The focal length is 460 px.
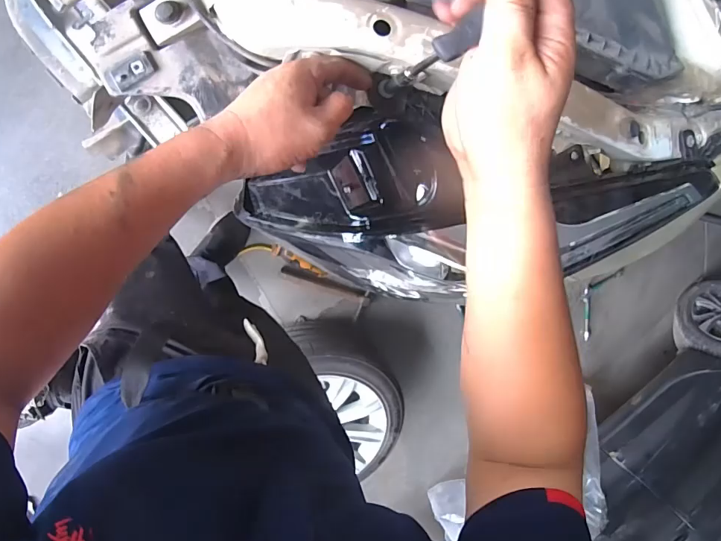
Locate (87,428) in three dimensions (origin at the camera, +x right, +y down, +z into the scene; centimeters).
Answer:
(-29.7, 16.4, 40.9)

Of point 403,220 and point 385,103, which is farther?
point 403,220

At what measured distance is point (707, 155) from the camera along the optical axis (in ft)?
1.518

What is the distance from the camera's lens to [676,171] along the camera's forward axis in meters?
0.454

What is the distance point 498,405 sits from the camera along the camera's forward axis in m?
0.299

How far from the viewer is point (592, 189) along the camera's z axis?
1.477ft

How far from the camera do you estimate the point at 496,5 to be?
0.661 feet

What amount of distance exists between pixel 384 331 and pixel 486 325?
4.419 feet

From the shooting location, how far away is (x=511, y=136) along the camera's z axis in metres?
0.229

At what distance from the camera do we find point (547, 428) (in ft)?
0.967

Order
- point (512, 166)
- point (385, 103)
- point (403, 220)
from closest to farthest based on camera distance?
point (512, 166) → point (385, 103) → point (403, 220)

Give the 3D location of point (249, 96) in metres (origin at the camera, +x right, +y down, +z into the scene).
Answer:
(-0.078, -0.128, 0.308)

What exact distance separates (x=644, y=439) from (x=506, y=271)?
6.060 ft

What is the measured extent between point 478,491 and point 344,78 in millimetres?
349

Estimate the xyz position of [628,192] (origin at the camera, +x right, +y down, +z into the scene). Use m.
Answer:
(0.302, -0.096, 0.448)

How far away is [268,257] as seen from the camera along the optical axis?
1.357m

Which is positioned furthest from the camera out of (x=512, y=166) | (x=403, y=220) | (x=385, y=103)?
(x=403, y=220)

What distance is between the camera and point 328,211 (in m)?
0.453

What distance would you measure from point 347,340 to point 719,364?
1773 millimetres

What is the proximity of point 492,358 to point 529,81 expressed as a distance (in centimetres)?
17.9

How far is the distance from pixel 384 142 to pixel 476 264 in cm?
17.4

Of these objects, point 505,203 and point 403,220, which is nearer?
point 505,203
